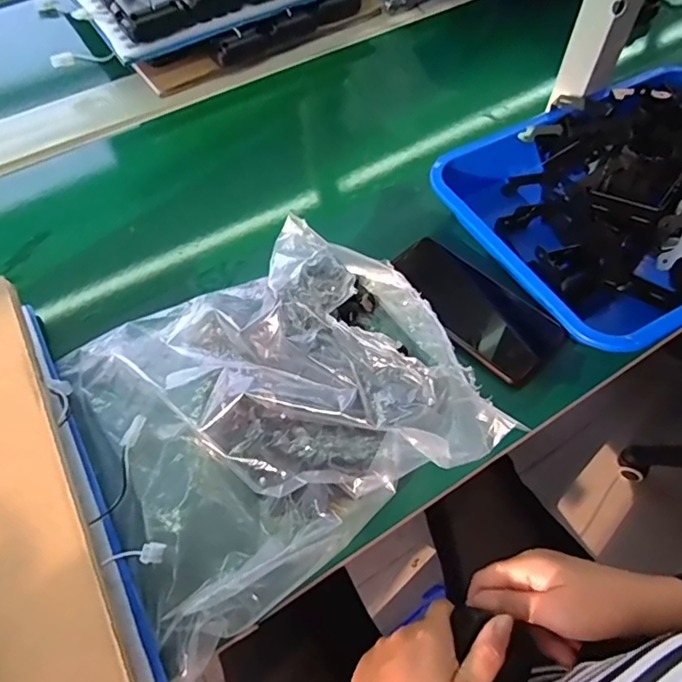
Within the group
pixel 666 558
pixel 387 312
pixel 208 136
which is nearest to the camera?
pixel 387 312

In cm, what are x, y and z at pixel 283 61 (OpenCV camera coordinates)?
(-7.4, -36.3, 72.2)

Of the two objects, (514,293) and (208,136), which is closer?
(514,293)

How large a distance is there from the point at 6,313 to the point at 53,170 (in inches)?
18.83

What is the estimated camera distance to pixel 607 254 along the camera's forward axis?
509 mm

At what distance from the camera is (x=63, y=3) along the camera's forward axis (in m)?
0.778

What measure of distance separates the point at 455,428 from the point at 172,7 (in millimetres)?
567

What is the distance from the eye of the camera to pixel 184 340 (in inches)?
17.99

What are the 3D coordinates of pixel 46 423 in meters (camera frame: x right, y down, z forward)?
(-0.203, 0.057, 0.382)

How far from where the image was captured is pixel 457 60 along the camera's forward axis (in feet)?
2.842

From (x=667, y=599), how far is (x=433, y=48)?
78.1 cm

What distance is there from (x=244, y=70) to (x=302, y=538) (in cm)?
58.4

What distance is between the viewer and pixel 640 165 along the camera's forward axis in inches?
19.72

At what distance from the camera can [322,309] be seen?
0.396m

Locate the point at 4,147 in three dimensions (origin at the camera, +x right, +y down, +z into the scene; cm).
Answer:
(-42.0, -24.1, 70.2)

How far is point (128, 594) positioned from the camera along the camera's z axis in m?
0.366

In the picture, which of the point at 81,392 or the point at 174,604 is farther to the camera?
the point at 81,392

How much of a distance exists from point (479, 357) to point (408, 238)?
0.181 m

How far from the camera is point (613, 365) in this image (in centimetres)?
44.5

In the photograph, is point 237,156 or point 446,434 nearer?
point 446,434

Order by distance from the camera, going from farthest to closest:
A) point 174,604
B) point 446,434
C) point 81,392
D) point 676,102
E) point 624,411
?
1. point 624,411
2. point 676,102
3. point 81,392
4. point 446,434
5. point 174,604

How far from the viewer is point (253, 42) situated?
67.8 centimetres

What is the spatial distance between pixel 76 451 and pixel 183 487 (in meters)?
0.102
